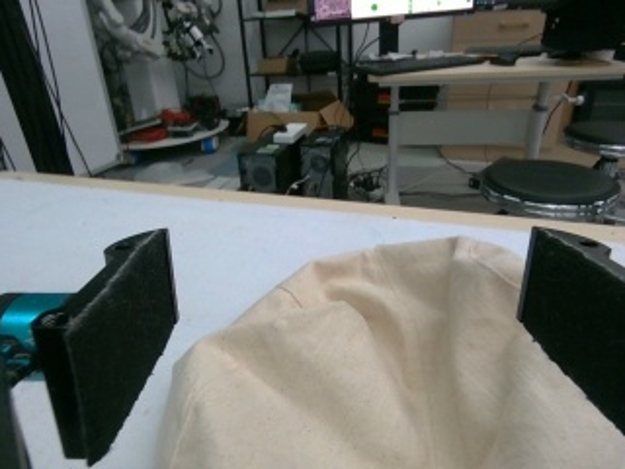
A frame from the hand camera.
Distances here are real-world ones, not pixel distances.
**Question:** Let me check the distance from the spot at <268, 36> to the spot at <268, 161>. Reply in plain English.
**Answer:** 2.09 m or so.

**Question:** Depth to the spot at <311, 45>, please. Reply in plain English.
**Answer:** The camera is 3.22 m from the spot at <311, 45>.

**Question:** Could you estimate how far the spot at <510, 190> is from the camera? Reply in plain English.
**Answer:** Somewhere near 1.06 m.

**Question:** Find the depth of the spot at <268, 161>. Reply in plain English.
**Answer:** About 1.64 m.

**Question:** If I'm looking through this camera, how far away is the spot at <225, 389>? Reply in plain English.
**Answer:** It's about 0.18 m away.

